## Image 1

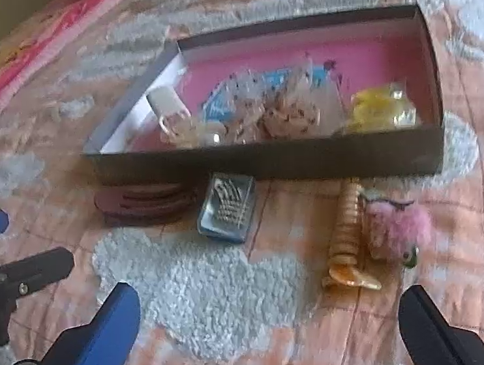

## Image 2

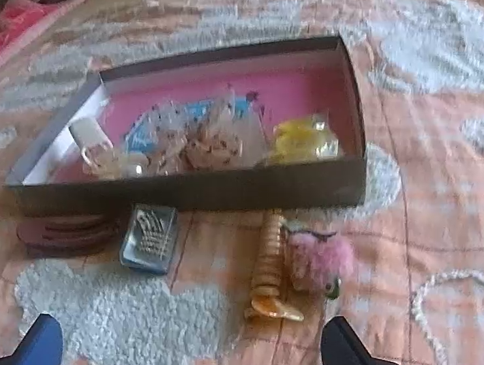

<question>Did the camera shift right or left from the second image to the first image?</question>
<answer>Left.</answer>
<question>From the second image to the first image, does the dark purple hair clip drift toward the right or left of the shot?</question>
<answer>Right.</answer>
